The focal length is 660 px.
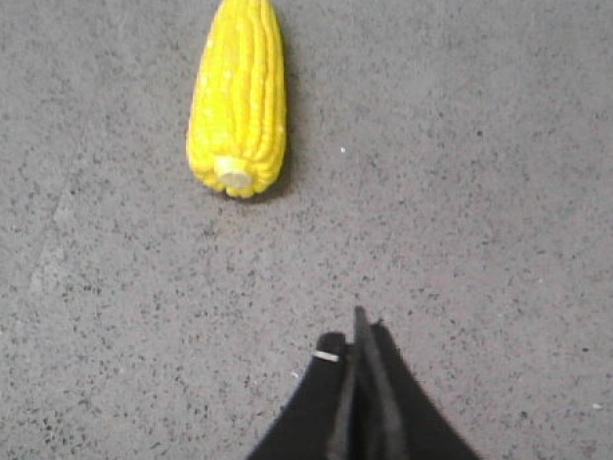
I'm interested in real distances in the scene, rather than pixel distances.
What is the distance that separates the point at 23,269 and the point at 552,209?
27.6 cm

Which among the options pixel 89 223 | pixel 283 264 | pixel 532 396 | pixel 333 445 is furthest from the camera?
pixel 89 223

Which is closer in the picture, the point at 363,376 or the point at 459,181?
the point at 363,376

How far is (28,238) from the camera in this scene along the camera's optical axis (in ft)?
1.166

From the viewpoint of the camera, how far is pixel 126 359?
311mm

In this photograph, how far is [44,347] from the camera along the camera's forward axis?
317mm

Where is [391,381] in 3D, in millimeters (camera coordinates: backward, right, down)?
(-93, 12, 21)

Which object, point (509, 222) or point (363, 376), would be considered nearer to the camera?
point (363, 376)

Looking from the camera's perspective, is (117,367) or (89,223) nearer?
(117,367)

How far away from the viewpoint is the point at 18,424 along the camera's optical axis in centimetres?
29.6

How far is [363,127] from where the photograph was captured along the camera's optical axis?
395mm

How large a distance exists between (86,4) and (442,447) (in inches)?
18.82

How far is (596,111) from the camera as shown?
39.3 cm

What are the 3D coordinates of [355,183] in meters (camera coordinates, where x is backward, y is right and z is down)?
(-0.368, 0.027, -0.026)

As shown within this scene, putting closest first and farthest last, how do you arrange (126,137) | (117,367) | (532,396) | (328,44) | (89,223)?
(532,396)
(117,367)
(89,223)
(126,137)
(328,44)

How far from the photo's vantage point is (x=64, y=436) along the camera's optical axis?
0.292 meters

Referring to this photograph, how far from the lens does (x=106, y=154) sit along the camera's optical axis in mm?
390

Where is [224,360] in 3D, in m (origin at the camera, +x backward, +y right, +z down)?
(-0.308, -0.037, 0.059)

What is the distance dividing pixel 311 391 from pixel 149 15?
1.416 ft

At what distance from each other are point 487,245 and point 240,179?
0.132 meters

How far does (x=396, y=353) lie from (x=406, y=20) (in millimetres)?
394

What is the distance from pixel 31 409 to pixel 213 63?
0.643 feet

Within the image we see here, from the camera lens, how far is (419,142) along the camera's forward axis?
0.384 metres
